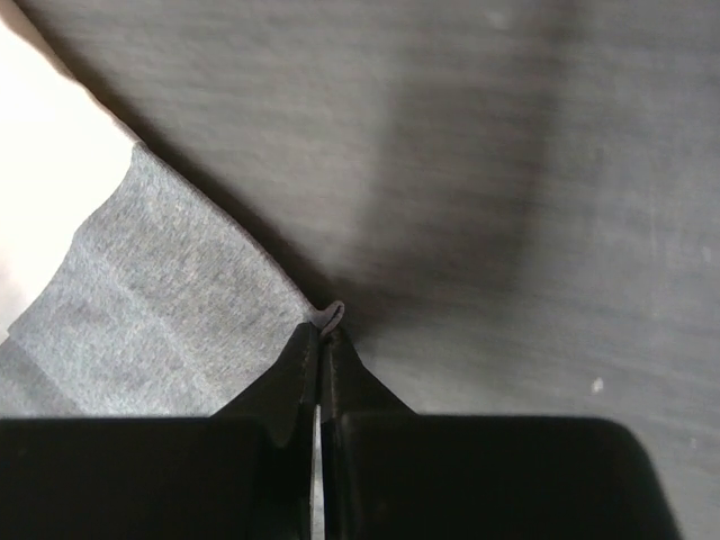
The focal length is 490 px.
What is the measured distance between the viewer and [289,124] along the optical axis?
12.3cm

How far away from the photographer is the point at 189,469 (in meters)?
0.03

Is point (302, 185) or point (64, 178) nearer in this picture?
point (302, 185)

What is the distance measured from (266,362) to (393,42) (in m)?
0.10

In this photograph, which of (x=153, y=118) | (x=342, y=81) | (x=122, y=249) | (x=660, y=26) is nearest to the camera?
(x=660, y=26)

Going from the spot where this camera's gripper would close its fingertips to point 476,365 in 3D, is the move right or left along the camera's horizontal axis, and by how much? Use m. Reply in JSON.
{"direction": "right", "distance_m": 0.045}

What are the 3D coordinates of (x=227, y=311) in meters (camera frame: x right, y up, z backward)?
(-0.044, -0.014, -0.157)

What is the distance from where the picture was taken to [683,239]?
10.6 cm

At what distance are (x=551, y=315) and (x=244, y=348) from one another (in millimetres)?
95

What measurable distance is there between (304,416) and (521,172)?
0.232 ft

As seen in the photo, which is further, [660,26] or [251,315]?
[251,315]

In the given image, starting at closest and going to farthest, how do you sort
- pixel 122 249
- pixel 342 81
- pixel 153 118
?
pixel 342 81 → pixel 153 118 → pixel 122 249

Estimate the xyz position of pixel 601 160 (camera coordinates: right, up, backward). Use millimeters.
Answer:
(50, 23, -104)

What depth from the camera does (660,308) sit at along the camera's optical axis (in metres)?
0.11

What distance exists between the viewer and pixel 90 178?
0.495 ft

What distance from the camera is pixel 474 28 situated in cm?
10.0

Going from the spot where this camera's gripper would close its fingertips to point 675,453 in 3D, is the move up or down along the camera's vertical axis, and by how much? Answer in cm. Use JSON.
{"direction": "down", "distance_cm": 2.8}

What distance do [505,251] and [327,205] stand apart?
47 millimetres

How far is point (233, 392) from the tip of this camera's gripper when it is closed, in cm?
4.7

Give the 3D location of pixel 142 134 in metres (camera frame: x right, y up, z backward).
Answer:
(-0.065, 0.040, -0.140)

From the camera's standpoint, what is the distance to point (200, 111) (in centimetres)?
13.0

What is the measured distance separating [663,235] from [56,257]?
193 millimetres

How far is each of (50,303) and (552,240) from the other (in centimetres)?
19.3

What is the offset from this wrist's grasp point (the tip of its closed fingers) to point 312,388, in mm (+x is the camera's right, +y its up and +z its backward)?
(3, -4, 53)

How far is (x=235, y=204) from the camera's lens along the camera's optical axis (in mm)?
140

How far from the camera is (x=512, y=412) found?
146mm
